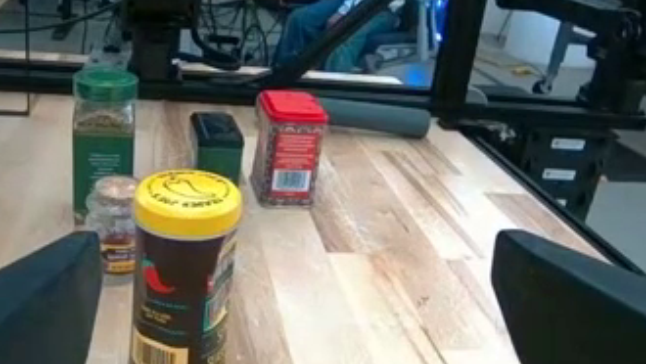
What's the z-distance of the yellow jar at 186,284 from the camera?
~28.0 centimeters

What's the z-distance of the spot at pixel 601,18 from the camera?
~79.5 centimeters

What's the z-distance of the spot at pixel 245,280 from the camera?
~42.3 centimeters

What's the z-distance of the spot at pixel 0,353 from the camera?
~6.8 centimeters

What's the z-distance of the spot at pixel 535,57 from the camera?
~399.8 centimeters

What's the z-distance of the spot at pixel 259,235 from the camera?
~48.1 centimeters

